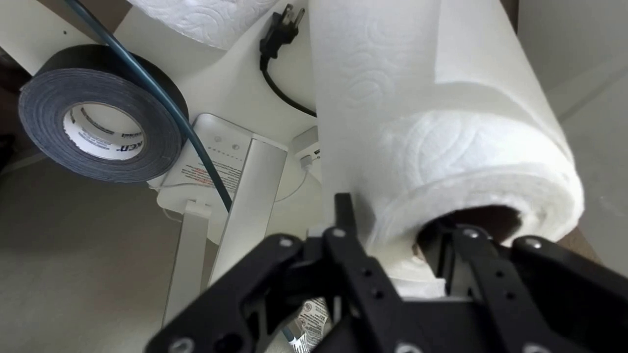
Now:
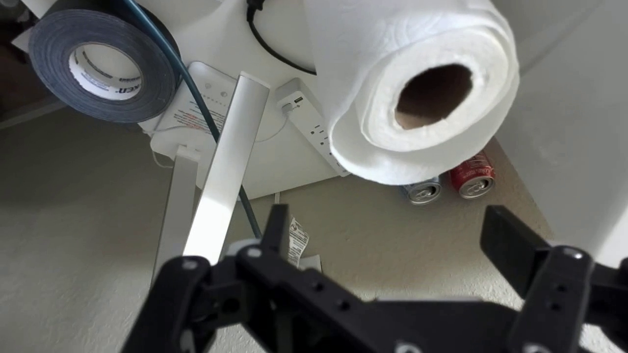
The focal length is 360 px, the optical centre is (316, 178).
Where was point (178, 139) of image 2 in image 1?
[186, 195]
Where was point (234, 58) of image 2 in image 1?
[247, 108]
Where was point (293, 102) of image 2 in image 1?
[313, 153]
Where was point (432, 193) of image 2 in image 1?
hidden
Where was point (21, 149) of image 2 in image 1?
[34, 191]
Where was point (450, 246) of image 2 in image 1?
hidden
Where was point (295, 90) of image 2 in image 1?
[314, 142]
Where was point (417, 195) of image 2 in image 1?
hidden
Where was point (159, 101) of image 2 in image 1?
[164, 159]
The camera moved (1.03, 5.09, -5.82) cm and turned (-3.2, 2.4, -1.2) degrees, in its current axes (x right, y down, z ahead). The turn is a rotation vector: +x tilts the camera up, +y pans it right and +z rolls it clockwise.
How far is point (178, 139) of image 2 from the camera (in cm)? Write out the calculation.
Same point in image 1: (186, 195)
Lens distortion: small
With the camera's turn undone = (186, 195) rotated by (3.2, -2.4, 1.2) degrees = (169, 172)
Parallax in y = 172 − 139 = 33 px
Pixels from centre = 172 − 178 = -6 px
Depth = (focal length × move down − pixels from centre × move ahead) ÷ parallax = (360 × 5.09 − (-6) × (-5.82)) ÷ 33 = (1832.4 − 34.92) ÷ 33 = 1797.48 ÷ 33 = 54.5 cm
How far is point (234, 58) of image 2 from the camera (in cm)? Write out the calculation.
Same point in image 1: (247, 108)
Lens distortion: small
With the camera's turn undone = (247, 108) rotated by (3.2, -2.4, 1.2) degrees = (232, 85)
Parallax in y = 85 − 58 = 27 px
Pixels from centre = 85 − 178 = -93 px
Depth = (focal length × move down − pixels from centre × move ahead) ÷ parallax = (360 × 5.09 − (-93) × (-5.82)) ÷ 27 = (1832.4 − 541.26) ÷ 27 = 1291.14 ÷ 27 = 47.8 cm
